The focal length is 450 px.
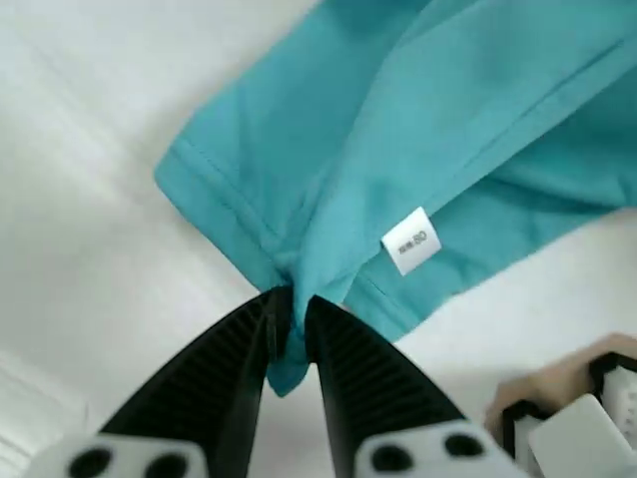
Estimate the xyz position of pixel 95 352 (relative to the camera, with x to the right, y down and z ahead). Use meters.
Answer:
(-0.122, 0.062, 0.249)

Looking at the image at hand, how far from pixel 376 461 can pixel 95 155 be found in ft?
0.60

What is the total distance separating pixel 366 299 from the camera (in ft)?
0.70

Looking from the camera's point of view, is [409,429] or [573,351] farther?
[573,351]

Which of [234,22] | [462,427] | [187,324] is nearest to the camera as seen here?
[462,427]

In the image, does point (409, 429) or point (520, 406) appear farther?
point (520, 406)

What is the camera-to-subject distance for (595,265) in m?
0.23

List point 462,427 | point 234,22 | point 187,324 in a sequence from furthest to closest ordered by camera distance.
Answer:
point 187,324 > point 234,22 > point 462,427

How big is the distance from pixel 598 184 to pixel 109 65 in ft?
0.70

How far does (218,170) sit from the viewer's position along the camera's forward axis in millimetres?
189

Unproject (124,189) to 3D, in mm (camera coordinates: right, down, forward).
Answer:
(-89, -23, 209)

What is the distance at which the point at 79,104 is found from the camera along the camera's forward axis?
19.2 centimetres

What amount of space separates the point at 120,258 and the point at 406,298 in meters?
0.14

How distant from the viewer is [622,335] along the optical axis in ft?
0.80

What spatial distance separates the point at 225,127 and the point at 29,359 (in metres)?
0.18

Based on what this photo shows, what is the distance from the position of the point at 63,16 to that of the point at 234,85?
0.07 m

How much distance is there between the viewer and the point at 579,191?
0.664 feet

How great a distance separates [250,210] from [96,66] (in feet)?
0.28

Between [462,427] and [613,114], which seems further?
[613,114]

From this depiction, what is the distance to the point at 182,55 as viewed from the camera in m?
0.18

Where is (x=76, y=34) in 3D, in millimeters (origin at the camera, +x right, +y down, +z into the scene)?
(-97, -82, 180)

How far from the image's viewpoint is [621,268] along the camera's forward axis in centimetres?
22.7

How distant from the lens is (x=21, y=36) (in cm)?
17.9
